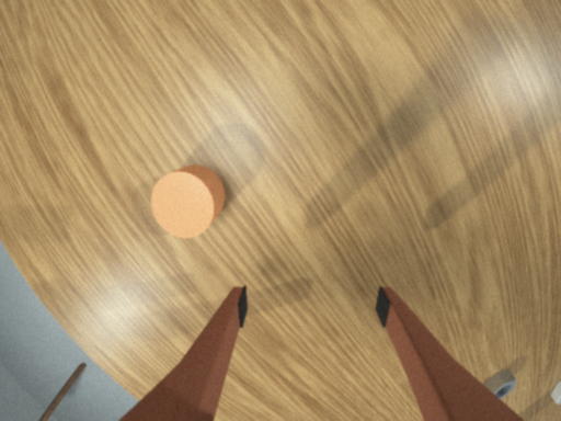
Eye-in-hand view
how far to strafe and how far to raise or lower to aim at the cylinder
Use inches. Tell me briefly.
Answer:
2.3 inches left and 1.8 inches up, roughly.
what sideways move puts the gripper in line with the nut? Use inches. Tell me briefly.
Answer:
Should be 7.7 inches right.
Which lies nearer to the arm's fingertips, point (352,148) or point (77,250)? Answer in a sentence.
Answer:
Point (352,148) is the nearer one.
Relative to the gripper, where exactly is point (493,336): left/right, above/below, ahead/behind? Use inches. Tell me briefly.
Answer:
6.4 inches right, 2.9 inches down and 1.3 inches forward.
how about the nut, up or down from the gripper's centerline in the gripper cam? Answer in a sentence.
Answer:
Go down to aim at the nut.
